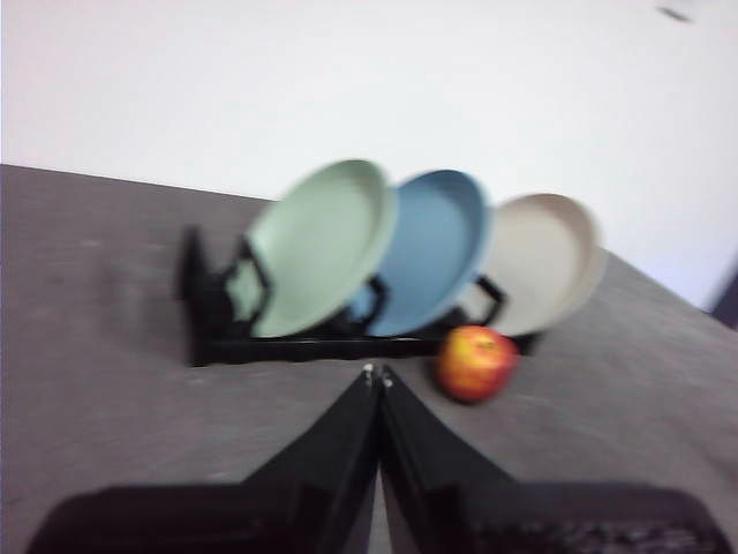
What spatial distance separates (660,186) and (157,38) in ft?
3.525

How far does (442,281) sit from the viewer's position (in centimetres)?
52.3

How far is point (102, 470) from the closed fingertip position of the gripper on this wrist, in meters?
0.288

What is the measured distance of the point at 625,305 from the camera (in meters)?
0.892

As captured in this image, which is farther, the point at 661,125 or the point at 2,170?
the point at 661,125

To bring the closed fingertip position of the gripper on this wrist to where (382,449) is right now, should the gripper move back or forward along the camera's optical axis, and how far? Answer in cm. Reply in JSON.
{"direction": "back", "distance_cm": 2.0}

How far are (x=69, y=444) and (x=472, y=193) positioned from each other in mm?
410

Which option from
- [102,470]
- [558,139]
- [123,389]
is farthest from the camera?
[558,139]

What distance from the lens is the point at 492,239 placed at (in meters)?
0.689

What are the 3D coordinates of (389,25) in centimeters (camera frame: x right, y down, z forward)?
(1.7, -37.5, 78.2)

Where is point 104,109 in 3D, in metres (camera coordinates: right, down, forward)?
(-0.358, -0.221, 0.691)

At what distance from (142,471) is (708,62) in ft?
3.985

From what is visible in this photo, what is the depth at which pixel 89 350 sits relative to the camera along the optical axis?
1.409 feet

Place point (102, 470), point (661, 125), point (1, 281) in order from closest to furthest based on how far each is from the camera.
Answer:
point (102, 470)
point (1, 281)
point (661, 125)

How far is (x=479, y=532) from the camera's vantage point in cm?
5.2

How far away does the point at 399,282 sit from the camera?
1.847 ft

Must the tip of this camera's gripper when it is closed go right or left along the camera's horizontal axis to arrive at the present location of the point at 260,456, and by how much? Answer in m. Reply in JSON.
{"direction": "left", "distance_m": 0.086}

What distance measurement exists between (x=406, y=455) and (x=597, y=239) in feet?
1.855

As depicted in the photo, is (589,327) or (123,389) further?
(589,327)

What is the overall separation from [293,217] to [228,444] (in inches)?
10.07

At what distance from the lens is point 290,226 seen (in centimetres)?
55.9

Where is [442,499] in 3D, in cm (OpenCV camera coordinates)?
(0.8, 2.7, 6.4)

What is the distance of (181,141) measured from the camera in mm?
754

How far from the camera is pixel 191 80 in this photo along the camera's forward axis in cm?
71.7

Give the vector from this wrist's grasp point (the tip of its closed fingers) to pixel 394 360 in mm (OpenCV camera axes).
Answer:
(19, 60, 417)

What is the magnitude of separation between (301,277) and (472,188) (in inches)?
7.80

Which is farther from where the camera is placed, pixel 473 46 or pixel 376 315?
pixel 473 46
